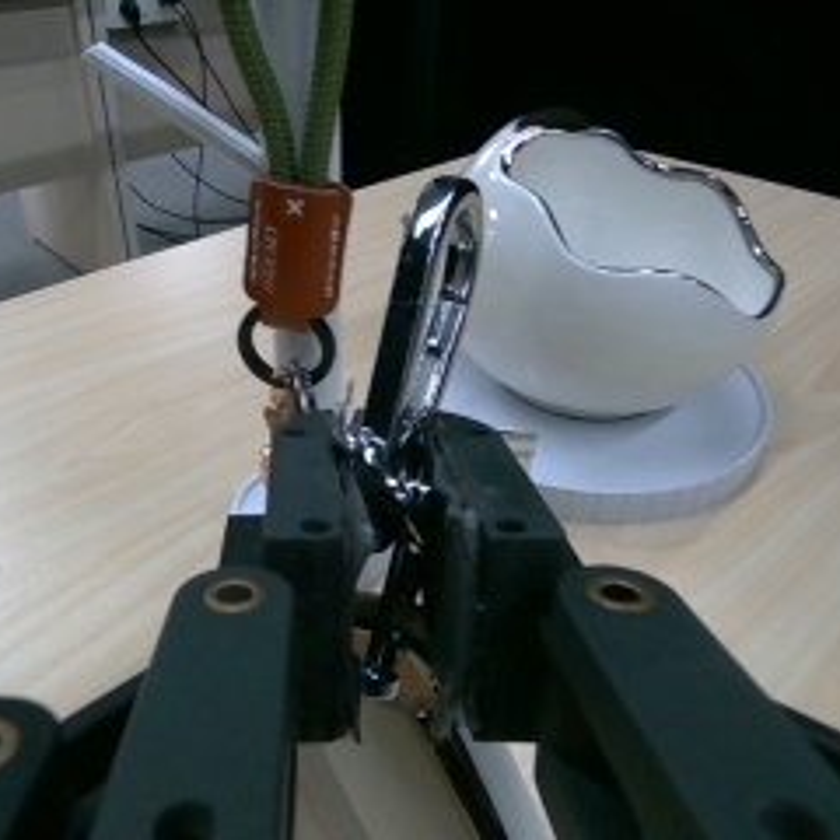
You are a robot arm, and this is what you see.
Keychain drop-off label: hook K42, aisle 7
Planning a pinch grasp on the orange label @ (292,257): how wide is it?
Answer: 2.4 centimetres
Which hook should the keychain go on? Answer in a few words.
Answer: Hook K42
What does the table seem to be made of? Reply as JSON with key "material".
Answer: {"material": "wood"}
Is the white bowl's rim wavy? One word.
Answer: Yes
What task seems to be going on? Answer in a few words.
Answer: Gripping a metal keychain clip
